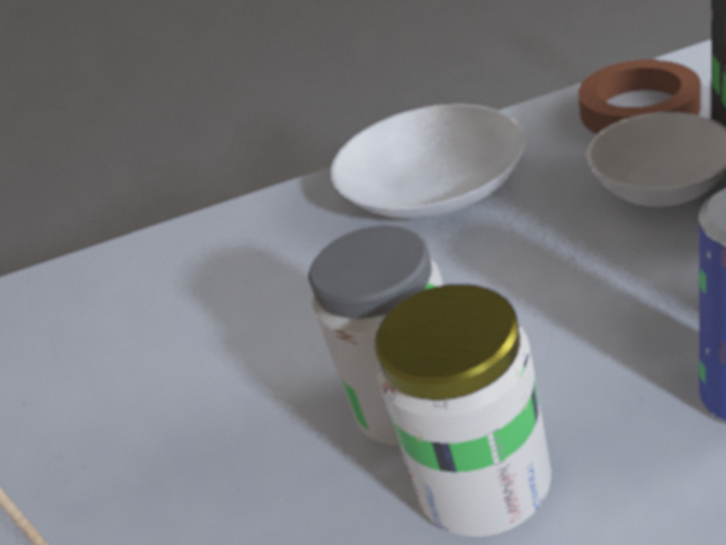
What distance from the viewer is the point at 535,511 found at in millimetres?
439

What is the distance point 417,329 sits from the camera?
397 mm

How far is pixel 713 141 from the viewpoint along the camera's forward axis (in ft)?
2.06

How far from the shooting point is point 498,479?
0.40m

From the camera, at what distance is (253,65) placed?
274.2 cm

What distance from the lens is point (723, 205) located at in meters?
0.39

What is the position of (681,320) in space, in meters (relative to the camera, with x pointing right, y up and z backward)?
(0.206, -0.032, -0.520)

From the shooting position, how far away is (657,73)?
2.453 feet

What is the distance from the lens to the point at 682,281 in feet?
1.80

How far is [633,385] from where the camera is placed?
1.603 ft

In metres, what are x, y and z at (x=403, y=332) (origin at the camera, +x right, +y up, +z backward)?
(0.019, -0.029, -0.397)
